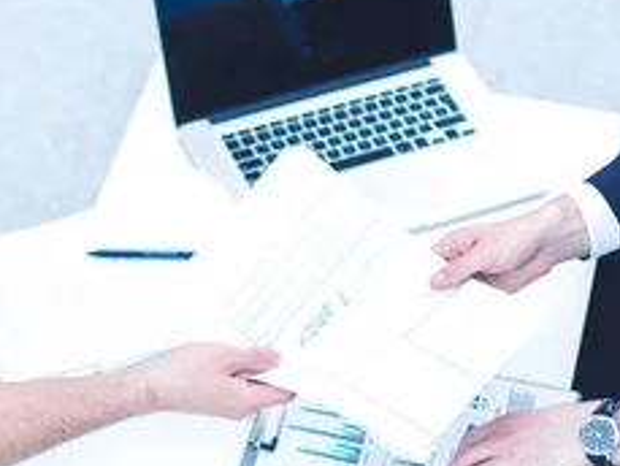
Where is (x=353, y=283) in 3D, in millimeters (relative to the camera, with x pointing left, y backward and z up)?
(-47, -1730, -55)

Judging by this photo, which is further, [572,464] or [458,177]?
[458,177]

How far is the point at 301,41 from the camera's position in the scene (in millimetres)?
2098

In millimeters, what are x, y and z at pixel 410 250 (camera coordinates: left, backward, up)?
(-112, -1771, -20)

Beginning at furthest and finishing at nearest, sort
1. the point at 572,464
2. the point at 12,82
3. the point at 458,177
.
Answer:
the point at 12,82 → the point at 458,177 → the point at 572,464

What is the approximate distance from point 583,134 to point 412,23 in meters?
0.27

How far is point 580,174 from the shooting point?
2079mm

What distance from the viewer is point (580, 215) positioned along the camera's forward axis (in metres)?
1.96

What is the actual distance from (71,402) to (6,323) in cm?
21

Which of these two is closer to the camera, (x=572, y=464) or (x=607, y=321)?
(x=572, y=464)

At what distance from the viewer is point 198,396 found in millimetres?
1687

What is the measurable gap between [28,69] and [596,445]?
5.71 feet

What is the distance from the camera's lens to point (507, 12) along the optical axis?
10.6ft

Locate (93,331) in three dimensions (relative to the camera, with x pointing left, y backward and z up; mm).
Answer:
(253, -1837, -115)

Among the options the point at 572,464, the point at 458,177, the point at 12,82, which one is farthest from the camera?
the point at 12,82

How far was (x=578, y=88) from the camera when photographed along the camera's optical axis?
121 inches

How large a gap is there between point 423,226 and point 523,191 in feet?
0.48

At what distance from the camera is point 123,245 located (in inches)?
76.4

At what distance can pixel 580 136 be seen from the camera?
83.9 inches

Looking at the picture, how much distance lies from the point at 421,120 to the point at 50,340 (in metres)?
0.59

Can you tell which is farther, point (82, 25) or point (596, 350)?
point (82, 25)

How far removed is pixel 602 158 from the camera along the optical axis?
210 centimetres

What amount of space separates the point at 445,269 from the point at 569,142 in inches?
17.3
